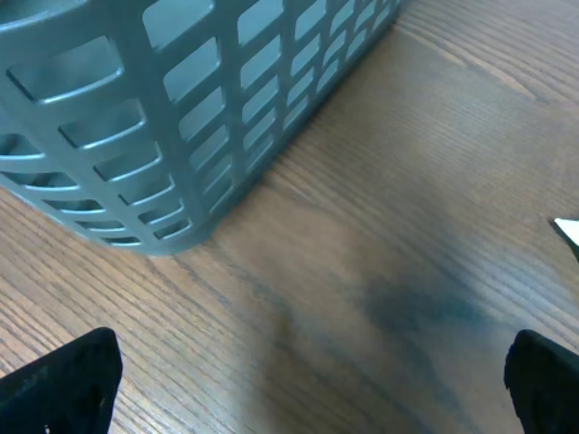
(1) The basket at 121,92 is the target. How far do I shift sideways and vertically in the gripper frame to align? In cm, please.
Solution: Left 5.2 centimetres / up 5.1 centimetres.
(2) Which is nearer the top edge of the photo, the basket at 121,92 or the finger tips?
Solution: The basket at 121,92.
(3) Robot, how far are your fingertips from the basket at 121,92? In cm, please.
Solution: About 8.6 centimetres.
